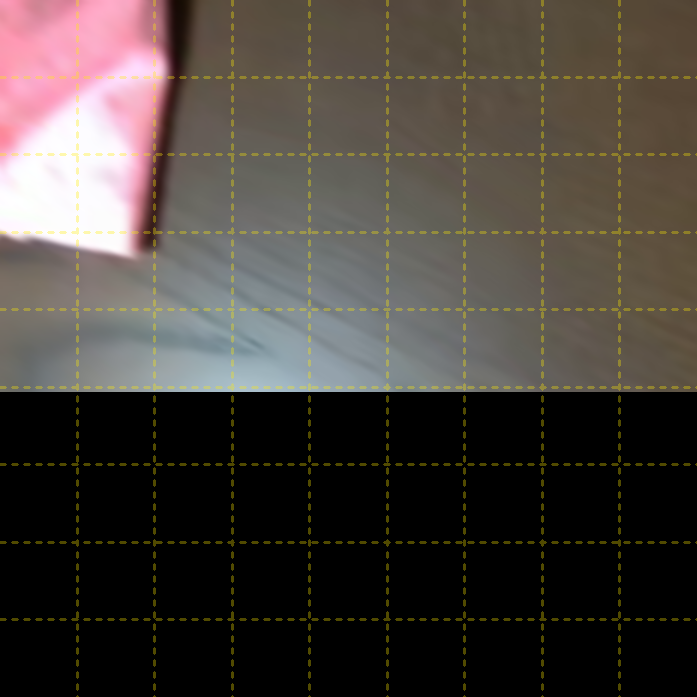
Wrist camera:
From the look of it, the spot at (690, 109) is 25.6 cm from the camera.
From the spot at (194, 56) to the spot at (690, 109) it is 16.0 cm.
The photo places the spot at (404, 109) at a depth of 27.7 cm.
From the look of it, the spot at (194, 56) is 29.4 cm from the camera.
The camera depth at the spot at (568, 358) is 26.2 cm.
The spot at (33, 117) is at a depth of 30.2 cm.
